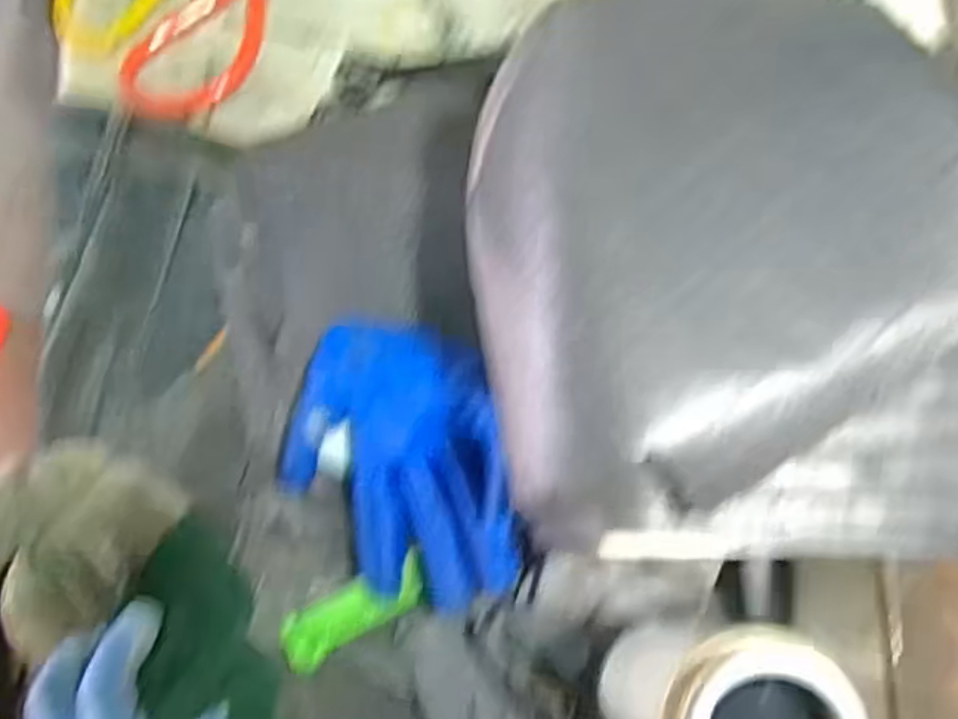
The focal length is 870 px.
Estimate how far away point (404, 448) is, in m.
0.400
